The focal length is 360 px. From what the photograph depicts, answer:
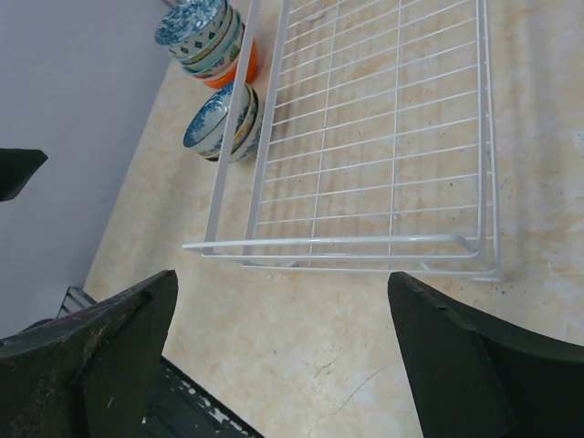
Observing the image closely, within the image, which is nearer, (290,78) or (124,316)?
(124,316)

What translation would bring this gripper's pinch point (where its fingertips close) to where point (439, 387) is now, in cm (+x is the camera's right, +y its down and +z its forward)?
(4.5, 2.6, -5.1)

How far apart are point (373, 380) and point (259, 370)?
14.4 cm

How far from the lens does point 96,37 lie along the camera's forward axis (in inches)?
30.16

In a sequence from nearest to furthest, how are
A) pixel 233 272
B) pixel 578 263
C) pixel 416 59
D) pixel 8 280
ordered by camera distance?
1. pixel 578 263
2. pixel 416 59
3. pixel 233 272
4. pixel 8 280

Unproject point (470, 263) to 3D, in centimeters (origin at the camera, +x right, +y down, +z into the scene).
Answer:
(15.5, 3.6, 30.9)

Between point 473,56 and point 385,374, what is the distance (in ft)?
1.081

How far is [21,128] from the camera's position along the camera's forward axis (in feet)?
2.293

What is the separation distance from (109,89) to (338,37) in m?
0.565

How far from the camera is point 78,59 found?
74.9 centimetres

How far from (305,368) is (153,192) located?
475 millimetres

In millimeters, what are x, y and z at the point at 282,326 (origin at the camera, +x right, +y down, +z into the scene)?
(-11, 121, 415)

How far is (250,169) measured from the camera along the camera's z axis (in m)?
0.533

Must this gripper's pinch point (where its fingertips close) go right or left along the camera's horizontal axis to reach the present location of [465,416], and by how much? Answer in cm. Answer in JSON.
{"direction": "right", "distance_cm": 4.5}

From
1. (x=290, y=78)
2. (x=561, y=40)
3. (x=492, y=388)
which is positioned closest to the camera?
(x=492, y=388)

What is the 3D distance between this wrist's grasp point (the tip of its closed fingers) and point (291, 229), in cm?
30.1

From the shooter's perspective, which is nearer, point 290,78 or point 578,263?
point 578,263

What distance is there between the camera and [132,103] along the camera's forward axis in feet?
2.752

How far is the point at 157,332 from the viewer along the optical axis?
12.4 cm

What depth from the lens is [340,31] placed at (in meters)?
0.500

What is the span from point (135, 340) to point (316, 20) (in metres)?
0.559

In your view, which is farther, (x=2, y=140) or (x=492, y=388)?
(x=2, y=140)

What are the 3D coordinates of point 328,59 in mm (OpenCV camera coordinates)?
(52, -227, 497)

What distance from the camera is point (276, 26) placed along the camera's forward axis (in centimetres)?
60.2

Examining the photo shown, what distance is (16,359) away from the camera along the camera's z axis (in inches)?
2.37

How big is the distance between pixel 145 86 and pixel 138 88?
2.0 centimetres

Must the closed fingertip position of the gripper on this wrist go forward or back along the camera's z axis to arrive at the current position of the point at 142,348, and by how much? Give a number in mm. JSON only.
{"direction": "back", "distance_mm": 38}
